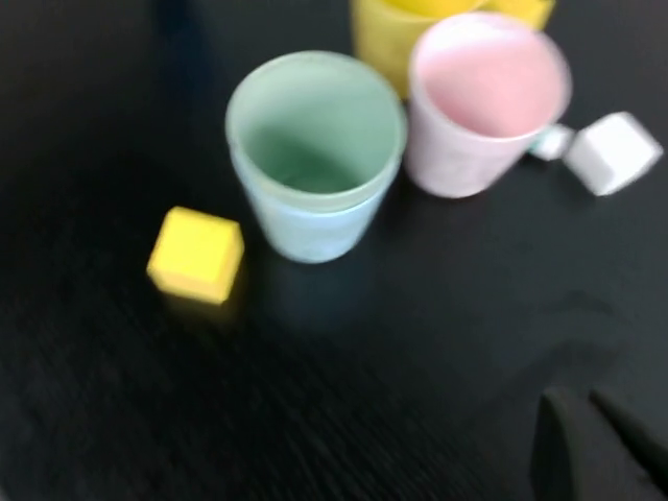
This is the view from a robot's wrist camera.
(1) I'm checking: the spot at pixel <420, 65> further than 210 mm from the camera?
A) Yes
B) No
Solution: A)
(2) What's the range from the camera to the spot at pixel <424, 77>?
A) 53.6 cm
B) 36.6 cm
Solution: B)
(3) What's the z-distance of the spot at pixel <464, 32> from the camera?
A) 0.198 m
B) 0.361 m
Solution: B)
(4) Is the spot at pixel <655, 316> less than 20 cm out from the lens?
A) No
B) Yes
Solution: A)
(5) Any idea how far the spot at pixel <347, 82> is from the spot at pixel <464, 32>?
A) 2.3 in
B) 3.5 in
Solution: B)
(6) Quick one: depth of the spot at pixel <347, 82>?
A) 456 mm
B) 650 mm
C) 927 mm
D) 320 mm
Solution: D)
